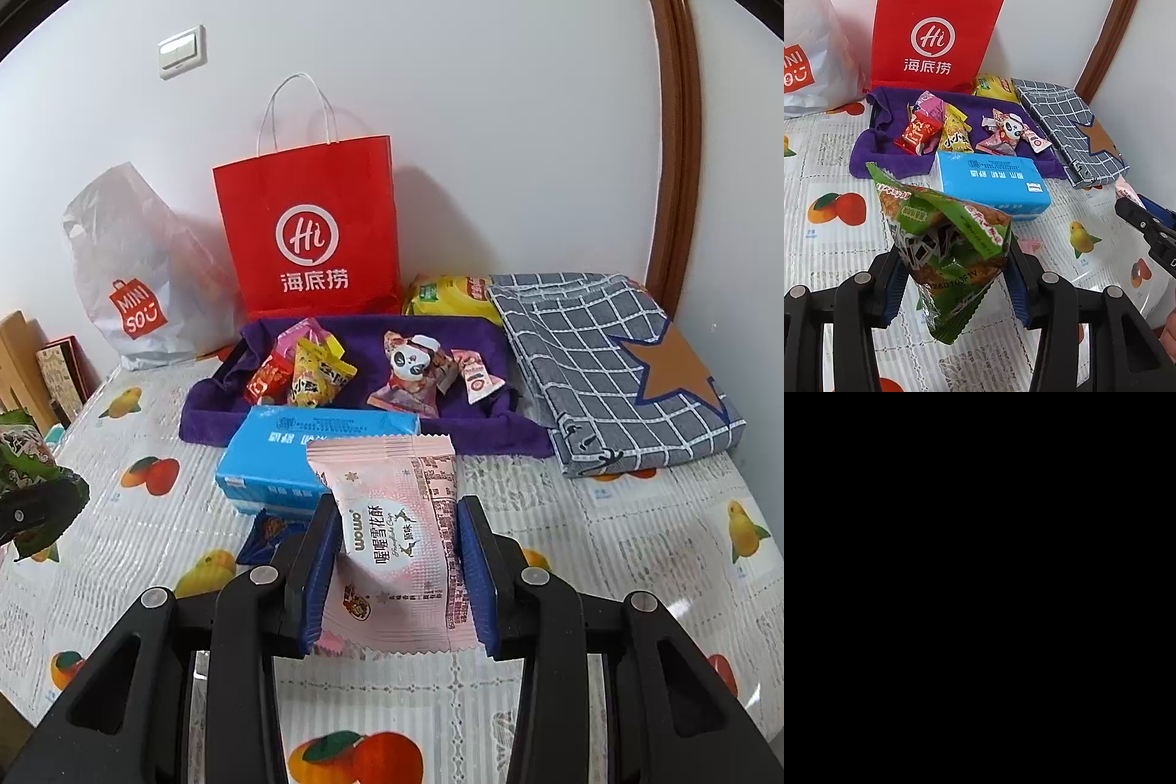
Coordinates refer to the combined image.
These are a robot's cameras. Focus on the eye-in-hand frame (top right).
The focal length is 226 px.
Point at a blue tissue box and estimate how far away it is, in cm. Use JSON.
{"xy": [992, 186], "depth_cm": 28.2}
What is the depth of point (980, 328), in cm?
21.1
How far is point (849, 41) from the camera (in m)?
0.410
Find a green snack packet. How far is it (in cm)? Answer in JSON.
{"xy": [944, 238], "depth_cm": 7.9}
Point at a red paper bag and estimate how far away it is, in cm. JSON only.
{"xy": [934, 32], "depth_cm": 36.1}
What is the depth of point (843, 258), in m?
0.230
